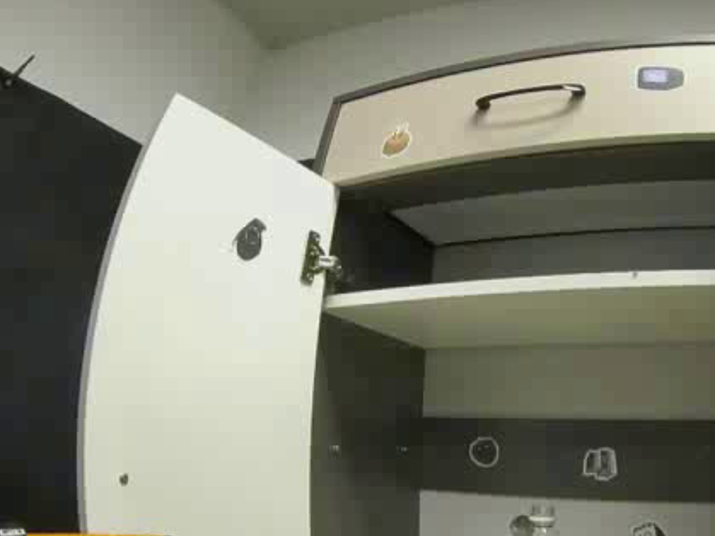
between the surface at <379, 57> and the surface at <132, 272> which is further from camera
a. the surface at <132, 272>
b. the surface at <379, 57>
b
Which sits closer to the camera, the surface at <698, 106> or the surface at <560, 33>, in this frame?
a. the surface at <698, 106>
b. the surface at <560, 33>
a
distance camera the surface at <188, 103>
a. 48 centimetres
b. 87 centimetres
a
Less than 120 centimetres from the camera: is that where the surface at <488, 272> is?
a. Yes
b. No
a
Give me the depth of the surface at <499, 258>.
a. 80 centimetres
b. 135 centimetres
a
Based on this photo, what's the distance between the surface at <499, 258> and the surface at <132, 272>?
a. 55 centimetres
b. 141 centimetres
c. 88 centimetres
a
